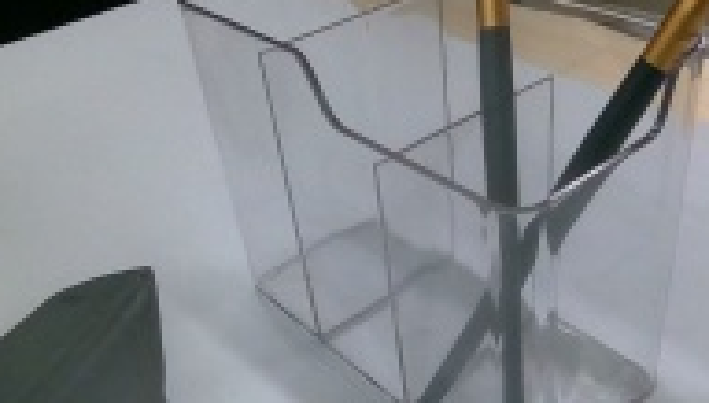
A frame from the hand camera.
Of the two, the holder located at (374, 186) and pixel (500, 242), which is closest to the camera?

Pixel (500, 242).

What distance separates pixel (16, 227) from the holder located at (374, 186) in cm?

20.5 centimetres.

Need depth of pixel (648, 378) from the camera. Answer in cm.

20.8 centimetres.

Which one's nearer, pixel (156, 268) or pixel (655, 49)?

Pixel (655, 49).

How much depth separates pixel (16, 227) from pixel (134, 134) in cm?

5.7 centimetres.

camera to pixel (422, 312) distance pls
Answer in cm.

18.8 centimetres.

